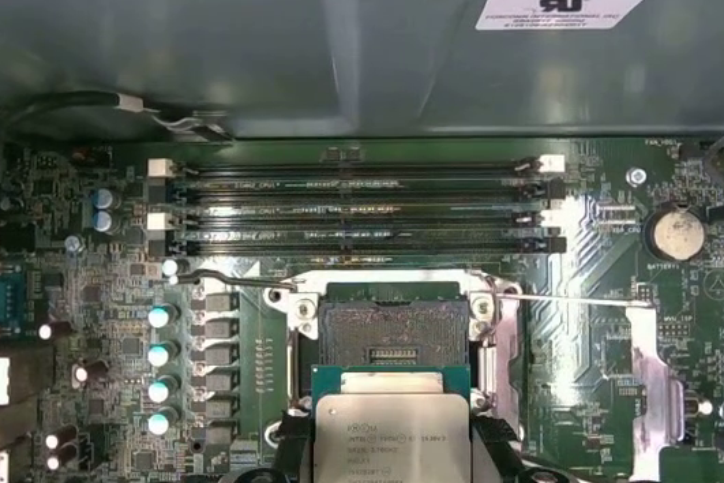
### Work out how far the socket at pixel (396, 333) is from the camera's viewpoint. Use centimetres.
about 21.4 cm

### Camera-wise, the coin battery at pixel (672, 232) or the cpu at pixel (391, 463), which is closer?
the cpu

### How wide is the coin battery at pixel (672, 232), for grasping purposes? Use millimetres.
about 23 mm

